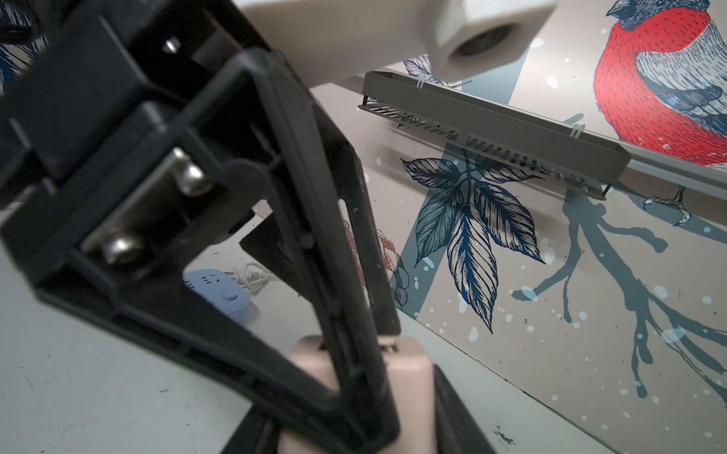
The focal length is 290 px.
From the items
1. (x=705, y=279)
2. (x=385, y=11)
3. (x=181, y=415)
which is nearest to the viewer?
(x=385, y=11)

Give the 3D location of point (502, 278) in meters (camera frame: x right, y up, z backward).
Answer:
(0.274, -0.093, -0.592)

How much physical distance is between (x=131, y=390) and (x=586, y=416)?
692 millimetres

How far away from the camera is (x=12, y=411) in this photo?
0.24m

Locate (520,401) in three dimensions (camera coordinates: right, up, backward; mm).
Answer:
(265, -275, -516)

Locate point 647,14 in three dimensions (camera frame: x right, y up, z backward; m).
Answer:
(0.455, 0.320, -0.461)

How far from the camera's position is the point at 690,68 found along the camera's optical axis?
1.465 feet

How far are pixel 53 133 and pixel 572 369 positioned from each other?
711mm

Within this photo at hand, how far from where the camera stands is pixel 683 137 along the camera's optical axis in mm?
458

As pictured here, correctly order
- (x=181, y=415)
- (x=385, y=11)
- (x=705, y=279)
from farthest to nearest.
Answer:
(x=705, y=279), (x=181, y=415), (x=385, y=11)

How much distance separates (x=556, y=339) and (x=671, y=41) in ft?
1.62

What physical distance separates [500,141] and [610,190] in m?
0.24

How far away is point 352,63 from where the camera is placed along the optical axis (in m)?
0.10

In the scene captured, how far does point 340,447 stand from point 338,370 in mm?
15

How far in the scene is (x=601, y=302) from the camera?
1.726 ft

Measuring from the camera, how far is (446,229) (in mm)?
630

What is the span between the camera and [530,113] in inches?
19.37

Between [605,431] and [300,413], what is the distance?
70.2 centimetres

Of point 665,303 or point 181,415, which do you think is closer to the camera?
point 181,415

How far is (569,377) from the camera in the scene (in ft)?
1.82

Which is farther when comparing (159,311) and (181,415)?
(181,415)

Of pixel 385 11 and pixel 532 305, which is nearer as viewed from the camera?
pixel 385 11

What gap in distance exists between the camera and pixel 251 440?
0.07m
